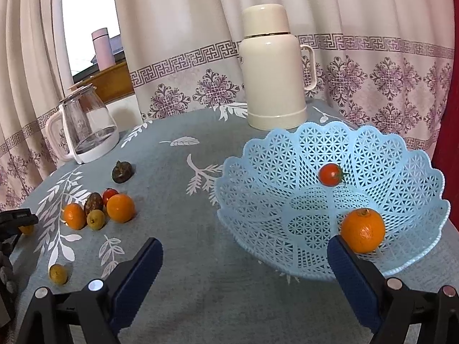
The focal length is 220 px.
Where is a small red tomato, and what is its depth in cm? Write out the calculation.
Pixel: (331, 174)
Endpoints: (322, 166), (339, 183)
Apparent size = √((339 - 322)² + (183 - 166)²) = 24 px
Real size ≈ 2.7 cm
Distance = focal length × real size / apparent size = 220 × 2.7 / 24 = 24.8 cm
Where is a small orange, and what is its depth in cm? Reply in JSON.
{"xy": [363, 229], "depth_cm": 15.1}
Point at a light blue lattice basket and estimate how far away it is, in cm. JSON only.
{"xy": [277, 212], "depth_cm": 22.8}
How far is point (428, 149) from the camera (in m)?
0.719
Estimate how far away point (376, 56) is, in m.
0.551
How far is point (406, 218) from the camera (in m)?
0.163
